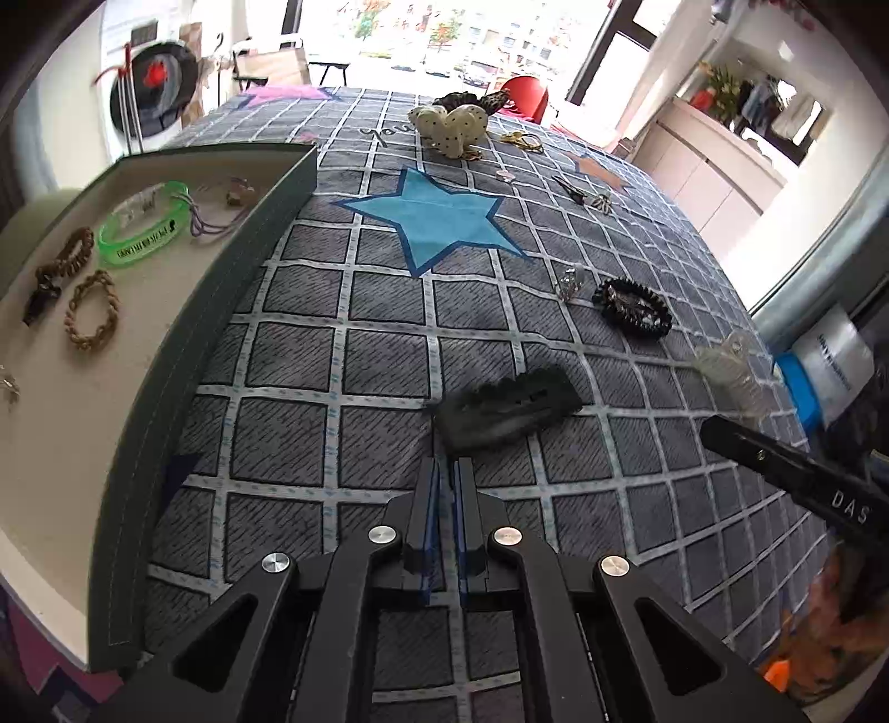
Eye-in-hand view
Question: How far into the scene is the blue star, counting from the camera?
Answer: 0.218 m

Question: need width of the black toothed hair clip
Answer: 0.028 m

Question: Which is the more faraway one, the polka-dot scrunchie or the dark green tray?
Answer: the polka-dot scrunchie

